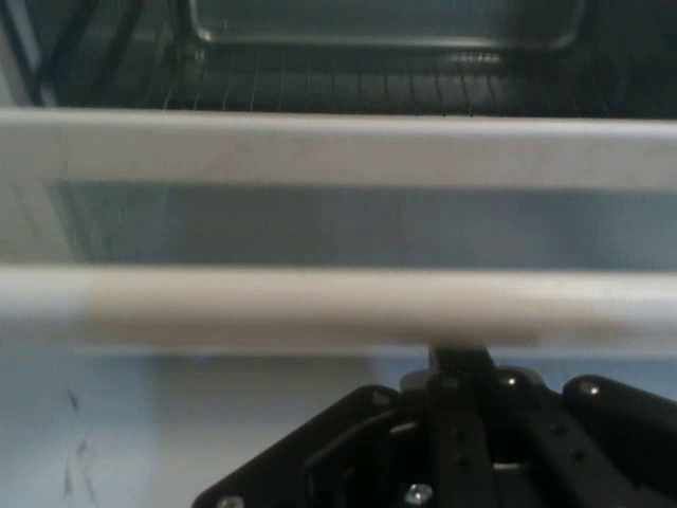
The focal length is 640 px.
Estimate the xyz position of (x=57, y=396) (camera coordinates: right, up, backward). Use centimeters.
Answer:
(-17.7, -9.0, -40.5)

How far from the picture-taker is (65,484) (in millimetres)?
368

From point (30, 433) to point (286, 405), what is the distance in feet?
0.502

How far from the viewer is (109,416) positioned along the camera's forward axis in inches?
15.62

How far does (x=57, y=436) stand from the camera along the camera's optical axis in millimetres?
386

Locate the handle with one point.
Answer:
(318,305)

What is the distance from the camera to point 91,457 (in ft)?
1.244

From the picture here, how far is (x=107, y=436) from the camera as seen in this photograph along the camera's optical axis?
15.28 inches

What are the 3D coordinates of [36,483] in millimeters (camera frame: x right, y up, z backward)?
(-172, -131, -366)

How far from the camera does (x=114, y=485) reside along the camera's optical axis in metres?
0.370

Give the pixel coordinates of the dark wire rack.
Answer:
[370, 86]

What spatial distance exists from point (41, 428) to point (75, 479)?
0.042 metres

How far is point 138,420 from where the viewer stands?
397mm

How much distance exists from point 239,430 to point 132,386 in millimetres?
76

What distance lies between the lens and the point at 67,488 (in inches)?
14.43
